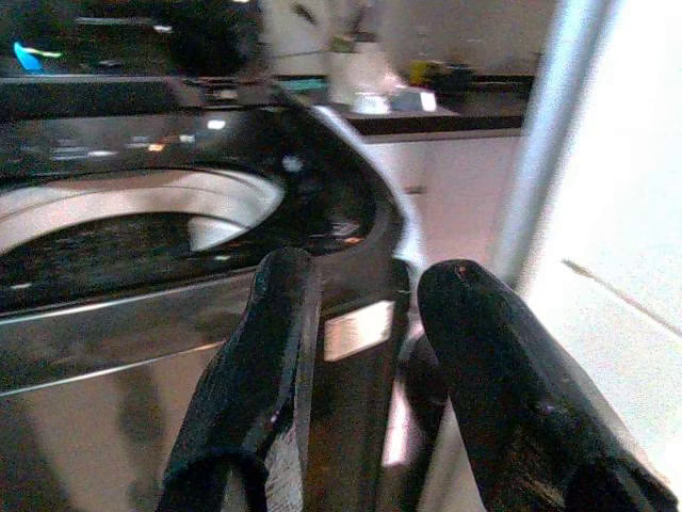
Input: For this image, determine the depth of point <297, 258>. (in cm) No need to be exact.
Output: About 10 centimetres.
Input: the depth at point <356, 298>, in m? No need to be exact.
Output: About 0.36 metres.
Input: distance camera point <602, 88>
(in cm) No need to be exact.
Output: About 27 centimetres.
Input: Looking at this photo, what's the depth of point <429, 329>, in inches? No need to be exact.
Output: About 4 inches.
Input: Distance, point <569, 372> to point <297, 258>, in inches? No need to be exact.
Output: About 2 inches.
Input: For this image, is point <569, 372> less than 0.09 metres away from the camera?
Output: Yes.
